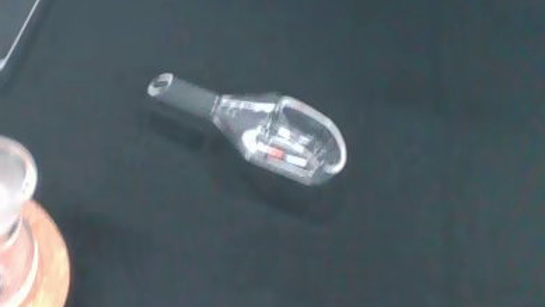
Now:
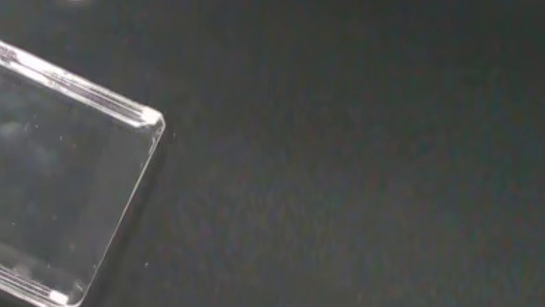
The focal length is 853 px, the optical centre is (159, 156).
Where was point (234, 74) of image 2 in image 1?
out of view
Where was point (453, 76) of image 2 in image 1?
out of view
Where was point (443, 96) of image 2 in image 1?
out of view
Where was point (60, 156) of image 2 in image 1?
out of view
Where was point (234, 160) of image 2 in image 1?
out of view
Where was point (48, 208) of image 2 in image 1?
out of view
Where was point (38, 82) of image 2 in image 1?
out of view
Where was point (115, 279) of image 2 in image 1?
[26, 56]
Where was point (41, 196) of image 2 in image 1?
out of view
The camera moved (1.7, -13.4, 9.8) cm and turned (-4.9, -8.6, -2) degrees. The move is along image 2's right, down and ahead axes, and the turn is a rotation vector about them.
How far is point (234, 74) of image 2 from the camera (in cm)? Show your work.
Match in image 1: out of view, so can't triangulate
Depth: about 38.6 cm
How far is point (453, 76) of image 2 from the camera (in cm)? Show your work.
Match in image 1: out of view, so can't triangulate
Depth: about 41.3 cm
